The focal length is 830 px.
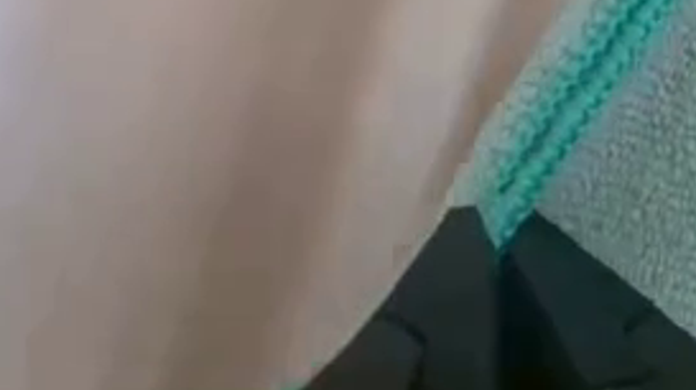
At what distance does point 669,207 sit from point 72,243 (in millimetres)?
94

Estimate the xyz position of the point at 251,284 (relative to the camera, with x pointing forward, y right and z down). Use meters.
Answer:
(0.133, -0.015, 0.014)

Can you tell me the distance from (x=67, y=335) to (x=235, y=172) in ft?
0.12

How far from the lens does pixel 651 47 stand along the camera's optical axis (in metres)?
0.12

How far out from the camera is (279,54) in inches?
5.39

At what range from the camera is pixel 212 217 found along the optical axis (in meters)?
0.14

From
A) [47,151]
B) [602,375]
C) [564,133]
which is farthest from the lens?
[47,151]

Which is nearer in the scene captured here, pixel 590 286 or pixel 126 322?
pixel 590 286

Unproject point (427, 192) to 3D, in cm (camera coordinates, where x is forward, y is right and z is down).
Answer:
(13.0, 1.3, -0.1)

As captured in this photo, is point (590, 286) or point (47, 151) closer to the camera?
point (590, 286)

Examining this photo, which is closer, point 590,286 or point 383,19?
point 590,286

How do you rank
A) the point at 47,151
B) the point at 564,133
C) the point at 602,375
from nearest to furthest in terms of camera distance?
the point at 602,375, the point at 564,133, the point at 47,151

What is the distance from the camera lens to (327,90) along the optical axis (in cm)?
13.5

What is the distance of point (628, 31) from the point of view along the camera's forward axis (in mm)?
122

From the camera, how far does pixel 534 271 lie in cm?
8.4

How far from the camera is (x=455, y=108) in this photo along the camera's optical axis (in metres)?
0.13

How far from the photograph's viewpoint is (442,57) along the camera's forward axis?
13.2cm

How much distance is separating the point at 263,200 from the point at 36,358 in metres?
0.04

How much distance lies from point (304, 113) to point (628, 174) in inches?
2.04

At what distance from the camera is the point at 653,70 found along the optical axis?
12.3 cm

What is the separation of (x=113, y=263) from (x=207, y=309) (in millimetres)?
18

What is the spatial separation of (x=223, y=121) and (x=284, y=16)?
0.066 ft

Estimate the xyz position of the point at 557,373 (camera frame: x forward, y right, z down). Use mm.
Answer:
(70, 18, 15)
